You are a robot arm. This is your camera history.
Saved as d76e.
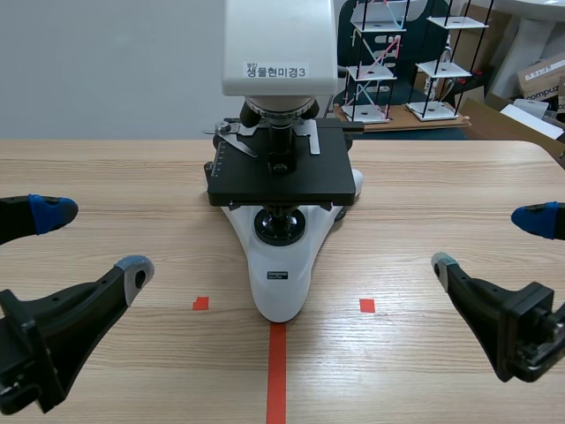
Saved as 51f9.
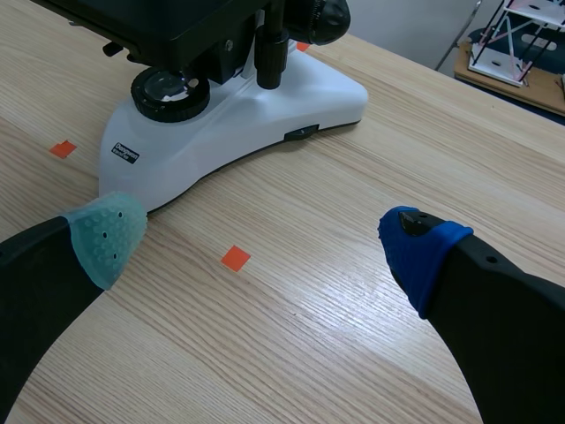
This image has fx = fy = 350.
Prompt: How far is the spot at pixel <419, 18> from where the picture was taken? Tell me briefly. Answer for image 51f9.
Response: Roughly 130.0 cm.

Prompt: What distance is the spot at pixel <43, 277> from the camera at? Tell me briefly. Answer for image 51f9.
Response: Roughly 8.5 cm from the viewpoint.

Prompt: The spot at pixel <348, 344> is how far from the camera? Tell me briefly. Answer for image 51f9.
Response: 28.2 cm or so.

